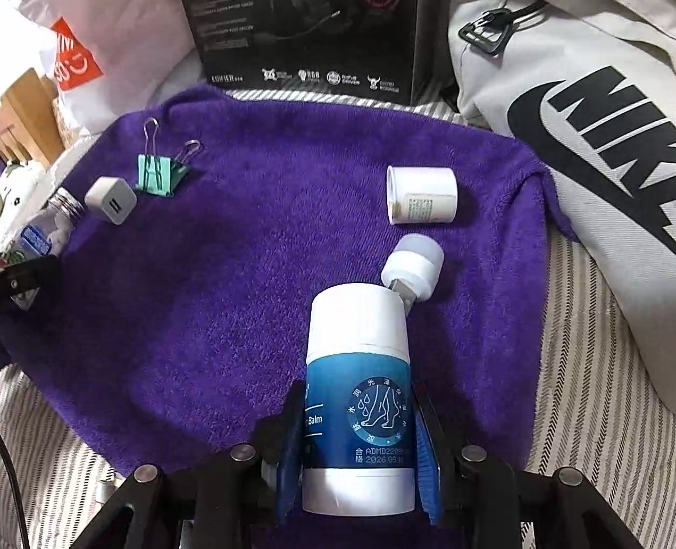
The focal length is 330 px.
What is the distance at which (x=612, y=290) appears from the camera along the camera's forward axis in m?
0.132

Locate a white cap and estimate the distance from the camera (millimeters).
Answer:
(422, 194), 145 millimeters

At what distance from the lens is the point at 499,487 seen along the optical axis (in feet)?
0.179

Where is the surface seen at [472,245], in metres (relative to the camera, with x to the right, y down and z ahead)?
(0.068, -0.016, 0.156)

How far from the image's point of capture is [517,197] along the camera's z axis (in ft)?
0.458

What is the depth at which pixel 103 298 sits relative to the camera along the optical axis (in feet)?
0.539

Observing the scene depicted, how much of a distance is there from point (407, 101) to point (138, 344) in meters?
0.253

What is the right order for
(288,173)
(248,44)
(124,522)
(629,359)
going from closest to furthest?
(124,522) < (629,359) < (288,173) < (248,44)

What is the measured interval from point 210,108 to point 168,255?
11.2 centimetres

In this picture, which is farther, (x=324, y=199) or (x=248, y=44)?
(x=248, y=44)

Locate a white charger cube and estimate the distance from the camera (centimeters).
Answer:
[111,200], 18.3 centimeters

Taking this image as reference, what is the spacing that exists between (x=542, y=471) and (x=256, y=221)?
19.1 cm

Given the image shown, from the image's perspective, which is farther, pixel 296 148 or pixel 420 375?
pixel 296 148

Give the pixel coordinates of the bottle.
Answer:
(41, 236)

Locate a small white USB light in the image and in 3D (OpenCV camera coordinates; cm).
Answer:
[413,268], at (3.0, -0.3, 12.8)

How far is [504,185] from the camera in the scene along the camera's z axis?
14.5cm

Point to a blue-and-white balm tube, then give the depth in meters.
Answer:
(358,404), 0.089 meters

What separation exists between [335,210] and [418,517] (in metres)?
0.152

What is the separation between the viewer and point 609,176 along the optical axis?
10.6cm

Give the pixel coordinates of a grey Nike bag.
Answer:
(644, 159)

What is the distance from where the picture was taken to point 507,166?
0.480 ft

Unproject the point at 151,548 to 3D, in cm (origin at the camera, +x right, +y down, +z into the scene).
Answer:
(-4.0, 5.4, 4.1)

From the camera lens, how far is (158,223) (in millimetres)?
188
